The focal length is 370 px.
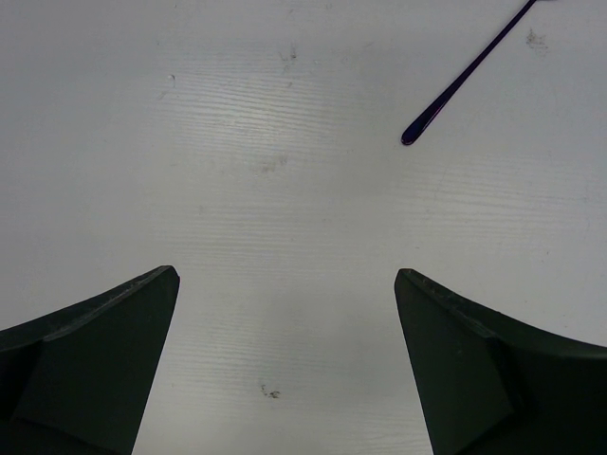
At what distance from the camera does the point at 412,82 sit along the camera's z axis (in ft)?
0.954

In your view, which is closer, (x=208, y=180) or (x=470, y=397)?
(x=470, y=397)

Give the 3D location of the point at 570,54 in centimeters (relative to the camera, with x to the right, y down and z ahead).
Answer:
(21.5, -14.2, 29.1)

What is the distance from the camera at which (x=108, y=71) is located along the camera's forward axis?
0.287m

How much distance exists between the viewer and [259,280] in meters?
0.300

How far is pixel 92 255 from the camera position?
0.974 ft

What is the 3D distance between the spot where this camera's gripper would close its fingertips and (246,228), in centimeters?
15.4

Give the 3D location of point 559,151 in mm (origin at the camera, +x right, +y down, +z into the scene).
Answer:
(210, -67, 297)

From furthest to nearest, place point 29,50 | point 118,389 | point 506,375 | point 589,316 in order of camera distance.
point 589,316 > point 29,50 > point 118,389 > point 506,375

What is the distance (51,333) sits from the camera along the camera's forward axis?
81mm

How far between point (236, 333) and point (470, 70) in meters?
0.282

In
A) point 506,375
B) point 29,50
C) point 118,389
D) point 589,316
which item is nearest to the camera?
point 506,375

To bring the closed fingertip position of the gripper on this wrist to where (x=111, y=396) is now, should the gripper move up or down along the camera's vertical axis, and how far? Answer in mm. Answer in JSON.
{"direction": "down", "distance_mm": 27}

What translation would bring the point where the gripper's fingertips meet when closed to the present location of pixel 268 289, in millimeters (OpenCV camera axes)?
(-20, 29, 151)

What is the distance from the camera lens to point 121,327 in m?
0.104

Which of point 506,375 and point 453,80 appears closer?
point 506,375

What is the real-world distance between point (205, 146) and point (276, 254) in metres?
0.102

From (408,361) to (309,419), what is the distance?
0.314 ft

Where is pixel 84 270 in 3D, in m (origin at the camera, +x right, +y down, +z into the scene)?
(-0.174, 0.030, 0.298)

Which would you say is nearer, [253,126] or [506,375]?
[506,375]

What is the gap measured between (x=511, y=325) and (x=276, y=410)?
264 millimetres

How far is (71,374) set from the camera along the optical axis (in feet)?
0.269

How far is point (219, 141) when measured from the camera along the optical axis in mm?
292

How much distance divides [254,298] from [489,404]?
237mm

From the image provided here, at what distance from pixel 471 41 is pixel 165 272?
0.292 metres

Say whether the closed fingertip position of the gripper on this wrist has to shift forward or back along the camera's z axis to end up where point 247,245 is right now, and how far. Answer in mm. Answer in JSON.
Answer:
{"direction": "forward", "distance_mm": 149}

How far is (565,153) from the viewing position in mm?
297
